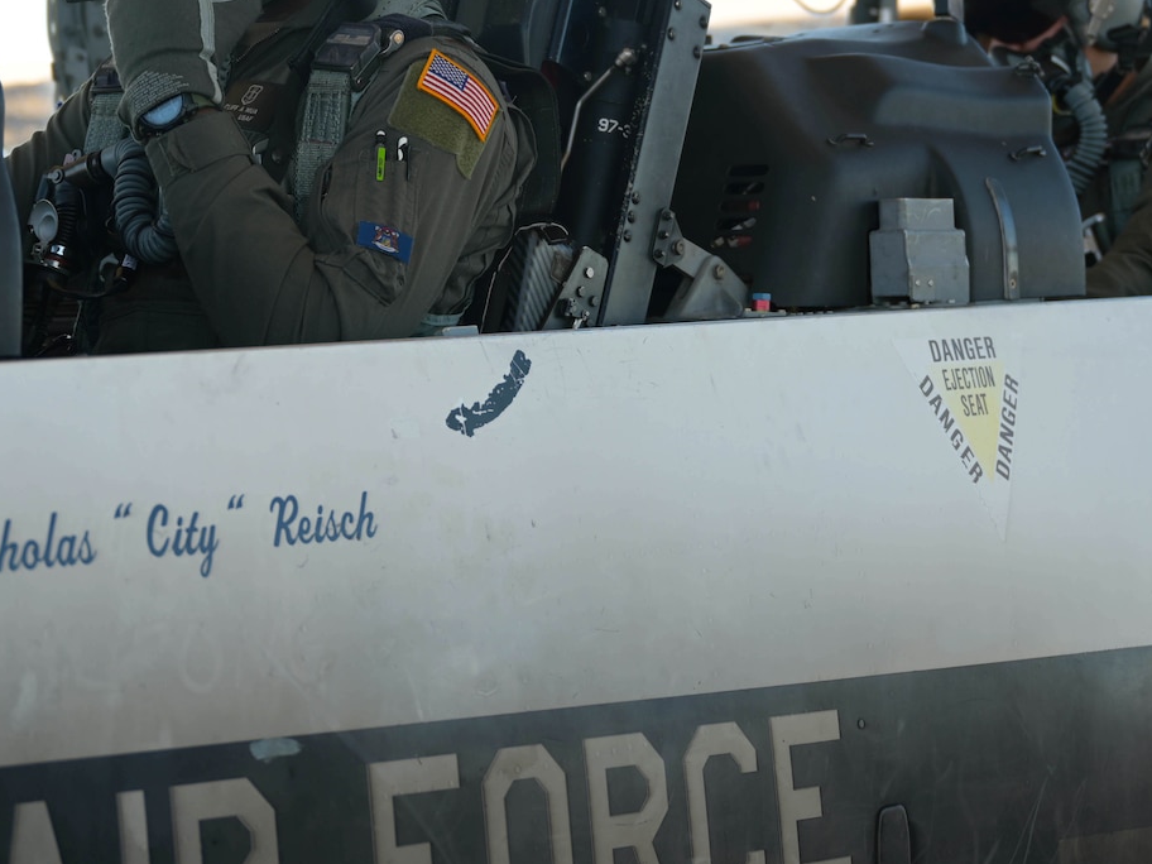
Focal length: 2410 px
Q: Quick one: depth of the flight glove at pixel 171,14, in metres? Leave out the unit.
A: 2.440
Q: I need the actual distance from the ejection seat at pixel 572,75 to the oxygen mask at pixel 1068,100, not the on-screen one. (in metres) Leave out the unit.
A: 1.361
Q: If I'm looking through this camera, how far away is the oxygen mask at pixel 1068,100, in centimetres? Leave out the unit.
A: 380.8
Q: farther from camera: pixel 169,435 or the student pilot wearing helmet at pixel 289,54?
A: student pilot wearing helmet at pixel 289,54
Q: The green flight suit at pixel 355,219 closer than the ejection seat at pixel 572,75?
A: Yes.
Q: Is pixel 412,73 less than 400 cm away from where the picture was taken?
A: Yes.
